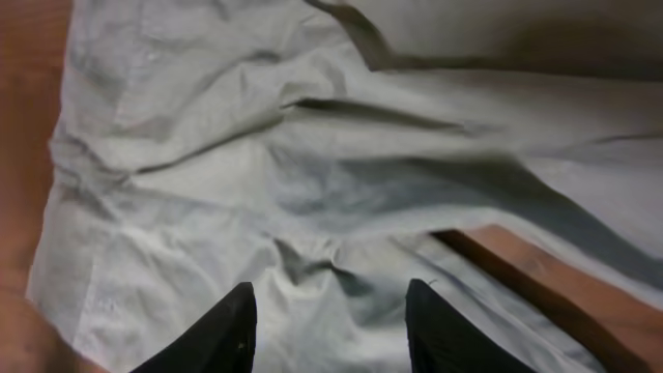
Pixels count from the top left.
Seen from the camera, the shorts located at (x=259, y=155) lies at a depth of 28.6 centimeters.
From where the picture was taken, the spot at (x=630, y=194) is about 20.0 centimeters away.
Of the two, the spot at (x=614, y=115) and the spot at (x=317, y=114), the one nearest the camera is the spot at (x=614, y=115).
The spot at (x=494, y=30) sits 22.0 centimeters from the camera.
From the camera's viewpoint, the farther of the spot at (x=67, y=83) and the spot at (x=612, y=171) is the spot at (x=67, y=83).
